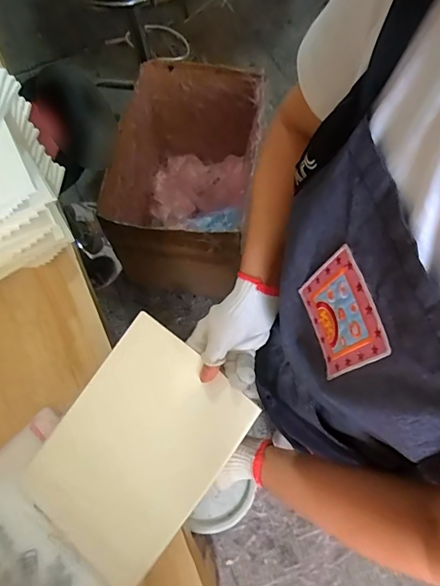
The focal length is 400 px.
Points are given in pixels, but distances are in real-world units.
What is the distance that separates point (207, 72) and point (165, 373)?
106.5 centimetres

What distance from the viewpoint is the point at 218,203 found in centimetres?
157.6

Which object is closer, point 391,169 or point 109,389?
point 391,169

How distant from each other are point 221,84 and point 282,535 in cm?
134.8

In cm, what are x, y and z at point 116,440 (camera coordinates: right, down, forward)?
(-12.5, 17.8, 48.5)

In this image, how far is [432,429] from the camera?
232mm

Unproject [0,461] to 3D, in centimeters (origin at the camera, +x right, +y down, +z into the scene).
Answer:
(-26.8, 20.7, 49.1)

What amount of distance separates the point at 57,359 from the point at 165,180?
111.5 cm

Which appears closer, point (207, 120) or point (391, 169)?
point (391, 169)

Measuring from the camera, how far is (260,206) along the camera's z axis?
0.445 meters

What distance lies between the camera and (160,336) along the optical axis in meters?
0.483

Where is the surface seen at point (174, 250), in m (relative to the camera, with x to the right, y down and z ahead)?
(-0.129, -0.121, 1.131)

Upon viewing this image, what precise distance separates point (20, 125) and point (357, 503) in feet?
1.871

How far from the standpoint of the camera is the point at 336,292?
0.979 ft

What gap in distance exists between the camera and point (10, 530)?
0.467 meters

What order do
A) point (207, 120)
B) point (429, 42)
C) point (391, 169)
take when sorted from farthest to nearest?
point (207, 120)
point (391, 169)
point (429, 42)

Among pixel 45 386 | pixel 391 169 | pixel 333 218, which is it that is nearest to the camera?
pixel 391 169

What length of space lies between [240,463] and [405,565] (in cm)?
18.3

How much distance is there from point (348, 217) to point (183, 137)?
130.4 centimetres

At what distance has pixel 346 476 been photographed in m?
0.401

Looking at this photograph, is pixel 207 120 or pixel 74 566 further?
pixel 207 120

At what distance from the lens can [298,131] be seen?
1.388 ft

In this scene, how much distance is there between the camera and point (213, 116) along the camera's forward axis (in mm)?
1372
